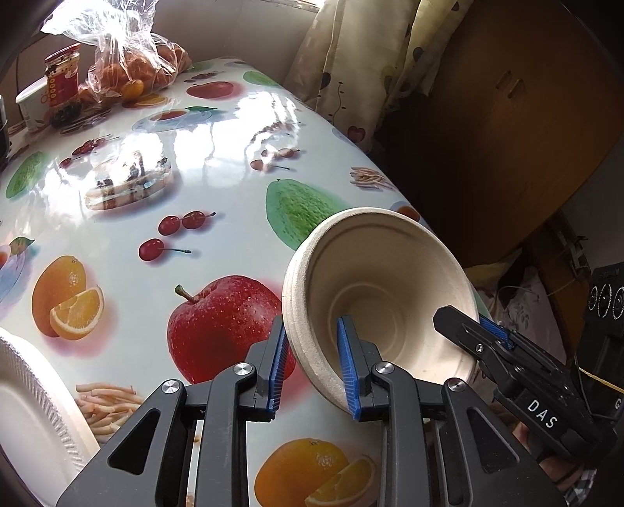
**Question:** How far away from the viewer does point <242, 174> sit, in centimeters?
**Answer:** approx. 21.6 centimeters

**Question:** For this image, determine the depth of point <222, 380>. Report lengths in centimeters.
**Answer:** approx. 7.2 centimeters

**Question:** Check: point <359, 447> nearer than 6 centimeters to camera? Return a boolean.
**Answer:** false

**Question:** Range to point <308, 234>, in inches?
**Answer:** approx. 8.0 inches

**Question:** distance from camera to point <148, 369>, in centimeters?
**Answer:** approx. 11.0 centimeters

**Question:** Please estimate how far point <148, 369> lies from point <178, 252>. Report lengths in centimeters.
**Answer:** approx. 8.5 centimeters

